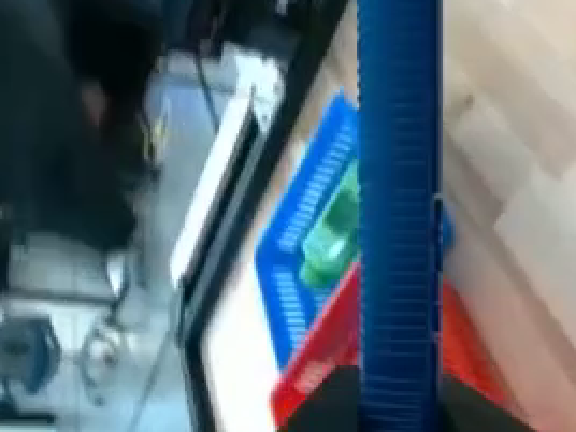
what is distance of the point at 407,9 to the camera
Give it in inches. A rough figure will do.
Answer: 3 inches
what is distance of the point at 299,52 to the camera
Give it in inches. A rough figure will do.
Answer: 24 inches
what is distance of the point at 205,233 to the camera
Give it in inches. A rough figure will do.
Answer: 31 inches
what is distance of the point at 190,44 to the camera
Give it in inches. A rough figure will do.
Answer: 23 inches
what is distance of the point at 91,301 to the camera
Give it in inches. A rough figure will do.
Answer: 209 inches
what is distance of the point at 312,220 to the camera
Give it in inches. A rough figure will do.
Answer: 20 inches
